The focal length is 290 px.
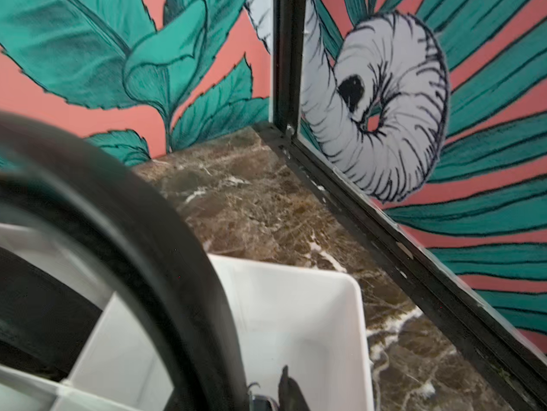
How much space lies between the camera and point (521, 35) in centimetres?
21.2

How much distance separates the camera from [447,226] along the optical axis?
0.30 metres

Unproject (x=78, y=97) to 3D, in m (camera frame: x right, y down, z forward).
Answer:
(-0.234, -0.121, 0.325)

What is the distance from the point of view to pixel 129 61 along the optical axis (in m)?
0.33

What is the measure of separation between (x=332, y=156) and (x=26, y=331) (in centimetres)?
37.9

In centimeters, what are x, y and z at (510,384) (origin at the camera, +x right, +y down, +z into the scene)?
(16.1, 11.6, 22.0)

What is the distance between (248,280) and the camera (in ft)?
0.57

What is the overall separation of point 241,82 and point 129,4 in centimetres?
16.2

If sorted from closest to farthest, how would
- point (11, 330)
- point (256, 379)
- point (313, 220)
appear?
point (11, 330), point (256, 379), point (313, 220)

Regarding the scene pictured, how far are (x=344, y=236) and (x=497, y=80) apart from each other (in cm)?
14.7

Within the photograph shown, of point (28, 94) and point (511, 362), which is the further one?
point (28, 94)

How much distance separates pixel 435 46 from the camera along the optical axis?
0.851 ft

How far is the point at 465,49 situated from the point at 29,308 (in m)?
0.32

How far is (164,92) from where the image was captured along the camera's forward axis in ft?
1.22

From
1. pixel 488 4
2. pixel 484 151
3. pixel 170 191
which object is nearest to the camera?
pixel 488 4

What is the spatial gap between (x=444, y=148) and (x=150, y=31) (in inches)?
12.73

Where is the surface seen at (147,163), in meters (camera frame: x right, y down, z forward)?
(-0.167, -0.050, 0.365)

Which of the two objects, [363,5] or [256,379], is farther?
[363,5]

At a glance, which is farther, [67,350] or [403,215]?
[403,215]

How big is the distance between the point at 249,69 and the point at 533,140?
1.030ft

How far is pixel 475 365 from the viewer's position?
0.695ft

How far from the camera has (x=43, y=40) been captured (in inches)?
11.13

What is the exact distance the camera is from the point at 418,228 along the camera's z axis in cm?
33.0
